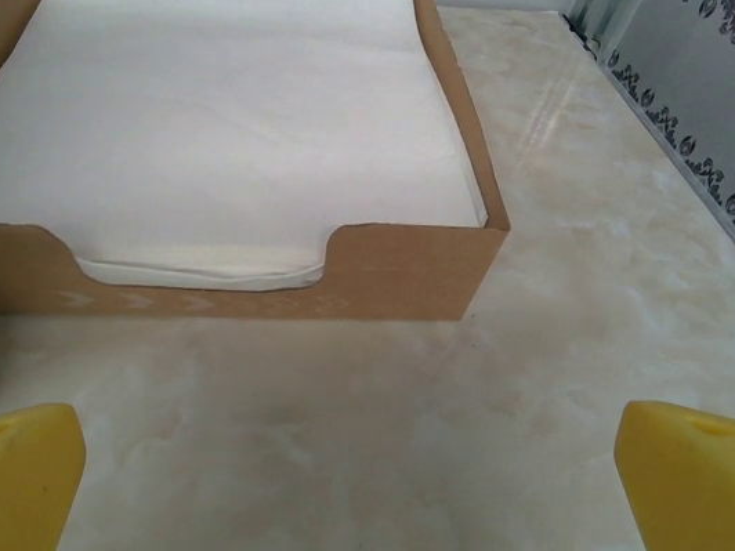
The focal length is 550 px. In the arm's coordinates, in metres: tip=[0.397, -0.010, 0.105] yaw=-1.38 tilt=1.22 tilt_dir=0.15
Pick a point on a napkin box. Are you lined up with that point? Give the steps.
Napkin box: pixel (417, 268)
Where the gripper would land, going straight down: below the picture
Offset right in the picture ≈ 0.032 m
Offset up in the picture ≈ 0.086 m
Picture right, in the arm's axes = (cos(yaw), sin(yaw)) = (cos(-1.38), sin(-1.38)) = (0.190, -0.982)
Picture up, in the arm's axes = (-sin(yaw), cos(yaw)) = (0.982, 0.190)
Move = offset right × picture right + offset up × picture up = 0.032 × (0.190, -0.982) + 0.086 × (0.982, 0.190) = (0.091, -0.015) m
Goal = tip + move = (0.397, -0.010) + (0.091, -0.015) = (0.488, -0.025) m
Distance to move = √(0.091² + (-0.015)²) = 0.092 m
Lined up (within 0.02 m)? 0.092 ≥ 0.02, so no
